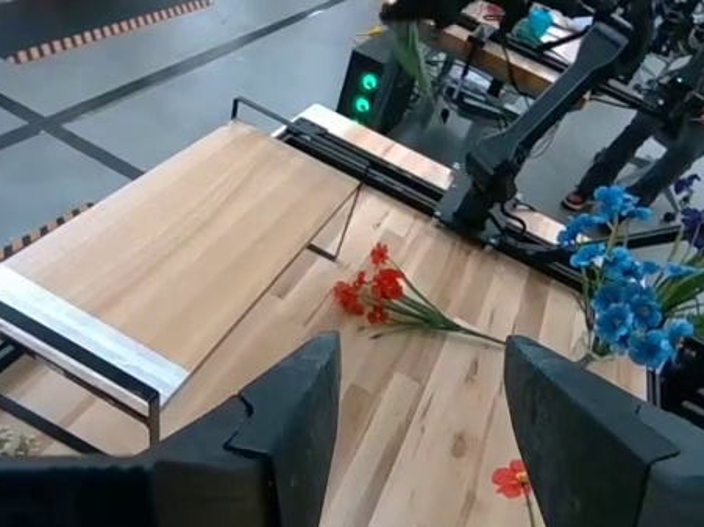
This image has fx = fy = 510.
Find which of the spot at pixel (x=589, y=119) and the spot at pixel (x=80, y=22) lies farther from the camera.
The spot at pixel (x=589, y=119).
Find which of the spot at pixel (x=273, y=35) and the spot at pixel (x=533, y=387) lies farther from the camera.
The spot at pixel (x=273, y=35).
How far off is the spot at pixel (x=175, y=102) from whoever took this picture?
2.52 m.
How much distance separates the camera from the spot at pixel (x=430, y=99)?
2.72 m.
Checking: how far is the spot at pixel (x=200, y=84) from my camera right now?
2.68 m.
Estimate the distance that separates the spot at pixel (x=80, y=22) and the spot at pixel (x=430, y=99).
1.92 m.
